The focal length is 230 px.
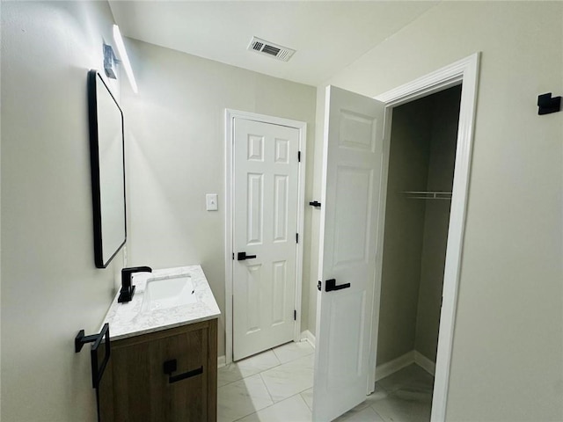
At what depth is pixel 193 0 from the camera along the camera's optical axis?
50.1 inches

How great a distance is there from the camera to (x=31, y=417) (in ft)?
1.71

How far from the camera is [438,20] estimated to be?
4.06 ft

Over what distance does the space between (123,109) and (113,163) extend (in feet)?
2.08

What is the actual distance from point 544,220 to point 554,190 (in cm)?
12

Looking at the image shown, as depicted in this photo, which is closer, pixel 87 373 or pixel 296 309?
pixel 87 373

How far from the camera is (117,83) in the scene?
1541 millimetres

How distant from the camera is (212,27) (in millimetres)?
1486

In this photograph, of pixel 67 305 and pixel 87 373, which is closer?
pixel 67 305

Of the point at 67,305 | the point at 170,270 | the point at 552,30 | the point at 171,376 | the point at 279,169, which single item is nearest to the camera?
the point at 67,305

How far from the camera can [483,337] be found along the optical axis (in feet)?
3.56

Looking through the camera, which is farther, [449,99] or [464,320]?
[449,99]

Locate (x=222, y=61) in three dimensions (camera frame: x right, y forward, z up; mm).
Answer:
(-486, 1884, 1221)

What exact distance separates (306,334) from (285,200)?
148 centimetres

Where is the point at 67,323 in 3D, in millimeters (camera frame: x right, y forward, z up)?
(-676, 727, -354)

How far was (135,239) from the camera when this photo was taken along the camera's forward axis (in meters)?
1.73

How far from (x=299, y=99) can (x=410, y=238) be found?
166 centimetres

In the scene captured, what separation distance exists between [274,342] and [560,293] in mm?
2101

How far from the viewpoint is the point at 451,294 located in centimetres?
120

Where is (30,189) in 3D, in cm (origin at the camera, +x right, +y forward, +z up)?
(-60, 55, 5)

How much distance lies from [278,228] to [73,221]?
161cm

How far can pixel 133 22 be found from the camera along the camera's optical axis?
1.46 m

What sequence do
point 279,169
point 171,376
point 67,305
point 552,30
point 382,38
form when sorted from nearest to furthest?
point 67,305
point 552,30
point 171,376
point 382,38
point 279,169
